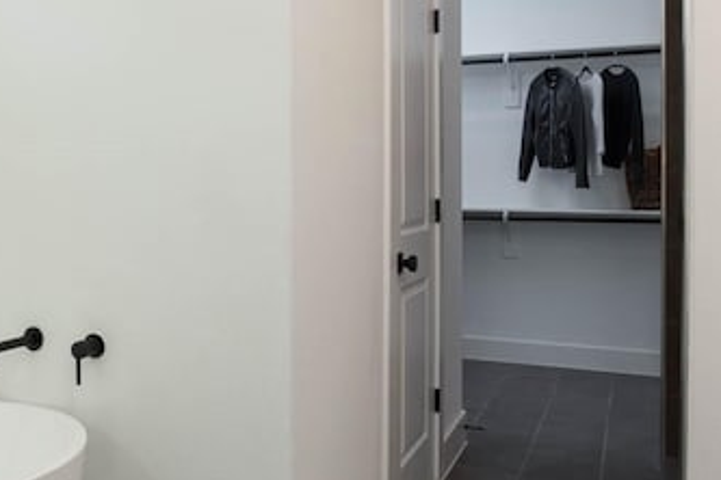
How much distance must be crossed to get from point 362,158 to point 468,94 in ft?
11.3

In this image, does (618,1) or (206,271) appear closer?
(206,271)

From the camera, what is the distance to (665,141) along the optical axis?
3.32 m

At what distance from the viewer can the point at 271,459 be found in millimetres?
1896

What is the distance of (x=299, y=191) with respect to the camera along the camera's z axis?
74.5 inches

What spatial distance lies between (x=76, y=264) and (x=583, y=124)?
3.96 meters

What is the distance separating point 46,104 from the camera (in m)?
2.09

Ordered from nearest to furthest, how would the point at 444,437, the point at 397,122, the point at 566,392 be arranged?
1. the point at 397,122
2. the point at 444,437
3. the point at 566,392

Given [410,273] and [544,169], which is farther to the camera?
[544,169]

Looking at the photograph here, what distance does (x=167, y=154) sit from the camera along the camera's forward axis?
196 centimetres

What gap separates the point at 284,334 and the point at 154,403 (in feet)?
1.44

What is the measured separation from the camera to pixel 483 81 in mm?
5590

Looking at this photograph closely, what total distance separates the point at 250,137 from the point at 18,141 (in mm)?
772

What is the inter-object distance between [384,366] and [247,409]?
77 cm

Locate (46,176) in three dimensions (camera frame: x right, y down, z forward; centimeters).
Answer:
(-90, -18, 210)

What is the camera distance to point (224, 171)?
6.24 feet

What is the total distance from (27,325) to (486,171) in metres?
4.00

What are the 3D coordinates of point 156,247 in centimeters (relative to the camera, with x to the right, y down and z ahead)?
(-54, 2, 199)

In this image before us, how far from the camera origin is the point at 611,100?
515 cm

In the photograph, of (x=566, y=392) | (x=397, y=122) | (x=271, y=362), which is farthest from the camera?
(x=566, y=392)

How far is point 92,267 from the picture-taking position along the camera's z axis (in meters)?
2.06

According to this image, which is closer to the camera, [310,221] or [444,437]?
[310,221]

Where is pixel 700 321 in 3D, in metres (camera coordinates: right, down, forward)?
(0.85, 0.20, 2.13)
